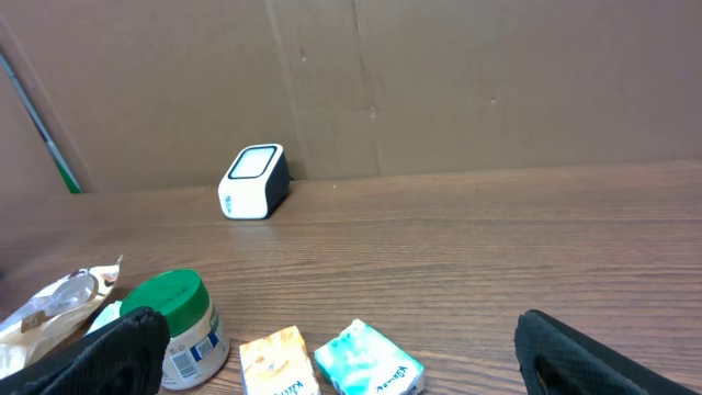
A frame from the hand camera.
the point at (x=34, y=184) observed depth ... 0.954m
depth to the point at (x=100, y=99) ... 0.792m
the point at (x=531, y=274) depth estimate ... 0.357m
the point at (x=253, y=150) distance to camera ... 0.632m
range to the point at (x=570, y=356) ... 0.074m
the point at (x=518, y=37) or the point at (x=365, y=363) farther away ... the point at (x=518, y=37)
